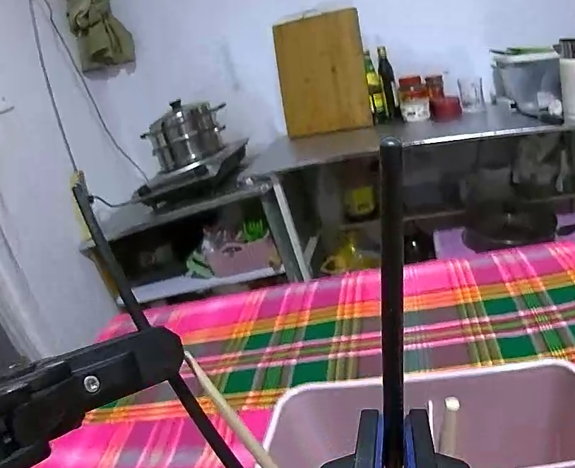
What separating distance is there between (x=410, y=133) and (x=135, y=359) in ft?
3.98

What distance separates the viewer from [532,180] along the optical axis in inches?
52.61

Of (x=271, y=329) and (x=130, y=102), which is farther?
(x=130, y=102)

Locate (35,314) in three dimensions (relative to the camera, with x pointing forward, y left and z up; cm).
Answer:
(123.8, 83.9, -21.1)

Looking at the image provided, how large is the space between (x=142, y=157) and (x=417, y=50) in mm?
1159

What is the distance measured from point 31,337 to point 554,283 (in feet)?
4.75

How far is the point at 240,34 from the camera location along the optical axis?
1.54 m

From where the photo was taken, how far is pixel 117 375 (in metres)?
0.12

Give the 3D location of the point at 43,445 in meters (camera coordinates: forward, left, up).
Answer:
(0.084, 0.062, -0.045)

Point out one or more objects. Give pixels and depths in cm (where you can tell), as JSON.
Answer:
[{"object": "pink divided utensil holder", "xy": [531, 370], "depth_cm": 17.1}, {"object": "light wooden chopstick", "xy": [449, 425]}]

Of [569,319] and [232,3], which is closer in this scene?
[569,319]

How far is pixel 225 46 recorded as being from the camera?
156.3 centimetres

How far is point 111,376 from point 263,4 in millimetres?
1623

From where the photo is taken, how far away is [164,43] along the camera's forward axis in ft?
5.24

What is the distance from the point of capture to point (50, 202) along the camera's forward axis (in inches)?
52.00

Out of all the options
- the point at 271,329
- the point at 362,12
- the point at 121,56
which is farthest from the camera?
the point at 121,56

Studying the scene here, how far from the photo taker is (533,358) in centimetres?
33.9

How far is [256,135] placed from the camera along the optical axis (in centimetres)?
168.4
